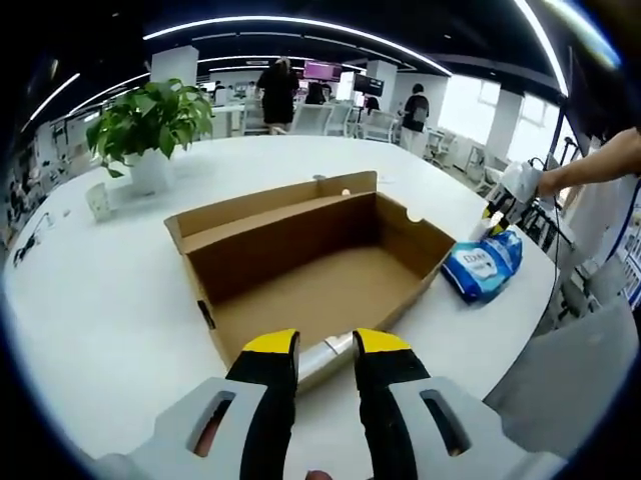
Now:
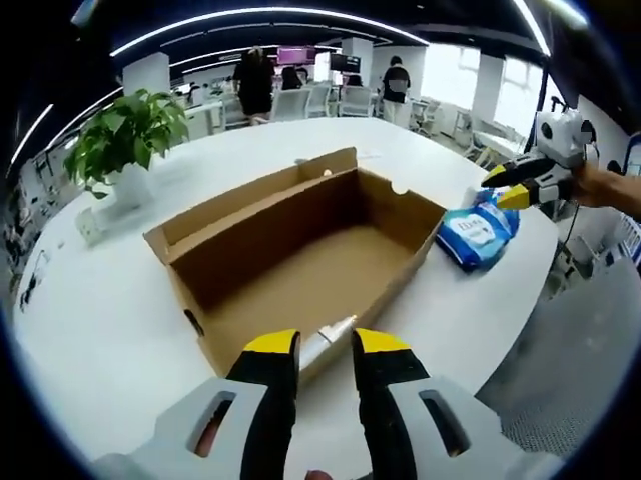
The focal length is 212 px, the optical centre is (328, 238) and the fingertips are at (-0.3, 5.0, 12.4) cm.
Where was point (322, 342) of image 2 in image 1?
[327, 350]
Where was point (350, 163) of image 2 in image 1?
[369, 186]
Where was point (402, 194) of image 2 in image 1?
[416, 222]
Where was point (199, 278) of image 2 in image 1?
[212, 272]
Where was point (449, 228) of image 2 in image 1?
[454, 259]
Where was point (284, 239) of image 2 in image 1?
[300, 249]
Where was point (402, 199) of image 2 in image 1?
[415, 226]
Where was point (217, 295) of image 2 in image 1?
[228, 292]
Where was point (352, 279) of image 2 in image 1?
[360, 296]
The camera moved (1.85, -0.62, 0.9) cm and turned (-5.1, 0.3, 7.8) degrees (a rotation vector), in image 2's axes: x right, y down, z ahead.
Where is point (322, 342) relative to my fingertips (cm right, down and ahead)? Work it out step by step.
Same point in image 1: (327, 350)
Lens distortion: too large to triangulate
Estimated depth ~ 17.9 cm
Right of the camera ~ -0.5 cm
Down from the camera ~ 9.6 cm
From the fingertips = (right, down, depth) - fingertips = (-0.5, 9.6, 17.9) - (-0.3, 5.0, 12.4) = (-0.2, 4.6, 5.5) cm
Between the fingers? no
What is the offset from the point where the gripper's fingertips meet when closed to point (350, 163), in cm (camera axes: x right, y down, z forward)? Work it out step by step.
Same point in image 1: (369, 186)
Lens distortion: too large to triangulate
Estimated depth ~ 32.4 cm
Right of the camera ~ 3.5 cm
Down from the camera ~ -12.0 cm
From the fingertips = (right, down, depth) - fingertips = (3.5, -12.0, 32.4) - (-0.3, 5.0, 12.4) = (3.8, -17.0, 20.0) cm
Between the fingers? no
